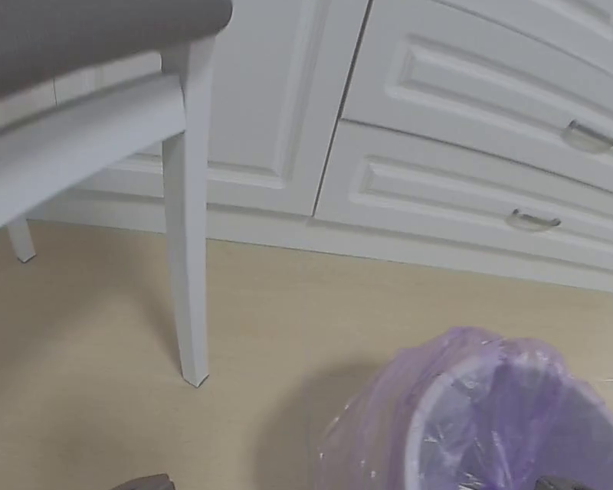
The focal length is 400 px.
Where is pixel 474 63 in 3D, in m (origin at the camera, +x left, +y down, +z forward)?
(-0.218, -0.248, 0.481)

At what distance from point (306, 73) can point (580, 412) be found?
1.628 feet

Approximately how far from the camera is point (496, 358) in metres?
0.298

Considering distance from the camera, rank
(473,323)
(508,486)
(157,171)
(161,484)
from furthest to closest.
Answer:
(473,323) > (157,171) > (508,486) > (161,484)

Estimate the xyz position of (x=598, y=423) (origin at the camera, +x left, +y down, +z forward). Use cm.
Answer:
(-25.9, 15.5, 27.3)

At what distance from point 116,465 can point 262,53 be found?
52.3 centimetres

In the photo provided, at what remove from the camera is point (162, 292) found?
0.594m

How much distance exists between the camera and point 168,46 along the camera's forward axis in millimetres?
194

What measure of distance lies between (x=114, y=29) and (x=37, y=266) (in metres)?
0.570

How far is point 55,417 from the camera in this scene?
0.417 m

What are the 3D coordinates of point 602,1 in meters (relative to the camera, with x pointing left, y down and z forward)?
(-0.385, -0.343, 0.406)

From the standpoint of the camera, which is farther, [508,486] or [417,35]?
[417,35]

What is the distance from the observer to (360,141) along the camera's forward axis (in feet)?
1.867

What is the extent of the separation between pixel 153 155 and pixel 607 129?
712mm

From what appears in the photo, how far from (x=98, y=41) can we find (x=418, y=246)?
639 mm

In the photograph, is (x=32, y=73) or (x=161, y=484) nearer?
(x=161, y=484)

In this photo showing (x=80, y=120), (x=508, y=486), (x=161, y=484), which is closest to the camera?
(x=161, y=484)

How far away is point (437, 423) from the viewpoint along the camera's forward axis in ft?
0.859

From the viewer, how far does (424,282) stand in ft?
2.362

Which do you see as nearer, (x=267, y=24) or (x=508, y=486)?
(x=508, y=486)

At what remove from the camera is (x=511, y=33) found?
44.8cm

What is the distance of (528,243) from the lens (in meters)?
0.699

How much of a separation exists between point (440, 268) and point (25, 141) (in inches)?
28.10
